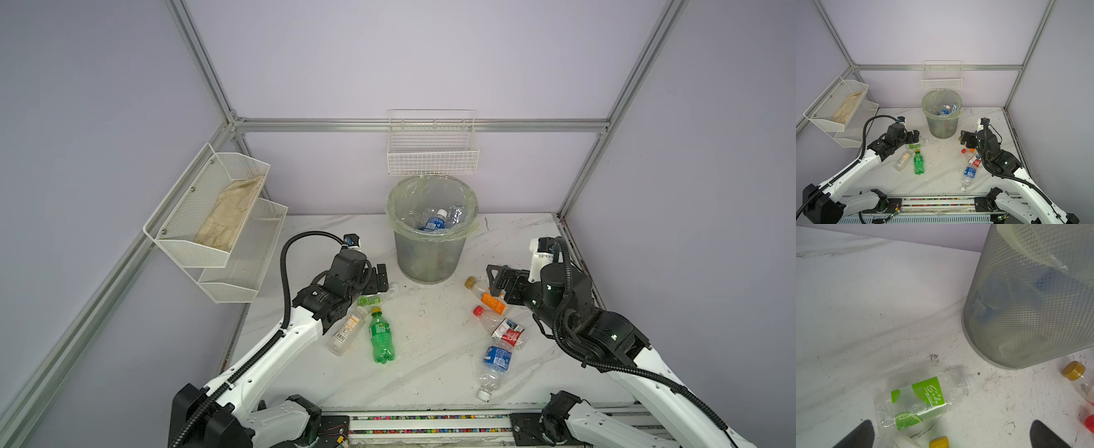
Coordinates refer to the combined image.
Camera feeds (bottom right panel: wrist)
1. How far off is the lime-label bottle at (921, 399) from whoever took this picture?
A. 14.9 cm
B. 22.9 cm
B
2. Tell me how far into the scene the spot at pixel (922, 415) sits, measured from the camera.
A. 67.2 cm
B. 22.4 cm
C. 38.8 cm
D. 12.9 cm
B
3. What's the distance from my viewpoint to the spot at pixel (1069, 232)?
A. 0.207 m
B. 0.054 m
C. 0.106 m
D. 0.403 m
C
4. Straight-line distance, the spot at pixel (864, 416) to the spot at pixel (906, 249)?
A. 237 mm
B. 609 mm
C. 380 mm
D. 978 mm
C
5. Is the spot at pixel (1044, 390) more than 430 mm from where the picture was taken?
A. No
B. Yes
A
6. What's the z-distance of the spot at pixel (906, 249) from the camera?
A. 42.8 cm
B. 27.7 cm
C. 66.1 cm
A
